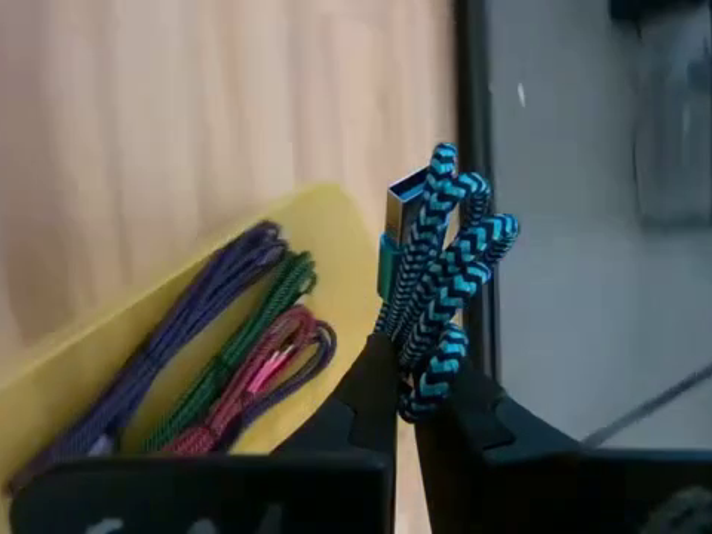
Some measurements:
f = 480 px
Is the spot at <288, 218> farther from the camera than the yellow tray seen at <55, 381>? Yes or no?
Yes.
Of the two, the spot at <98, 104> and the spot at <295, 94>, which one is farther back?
The spot at <295, 94>.
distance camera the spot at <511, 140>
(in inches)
15.6 inches.
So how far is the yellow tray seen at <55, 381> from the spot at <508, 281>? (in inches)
12.5 inches.
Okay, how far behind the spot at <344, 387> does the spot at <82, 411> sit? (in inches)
5.3 inches.
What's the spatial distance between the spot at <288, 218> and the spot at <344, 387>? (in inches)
8.0 inches.
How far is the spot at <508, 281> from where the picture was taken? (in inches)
15.5 inches.
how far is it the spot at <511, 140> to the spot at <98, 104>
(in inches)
12.0 inches.
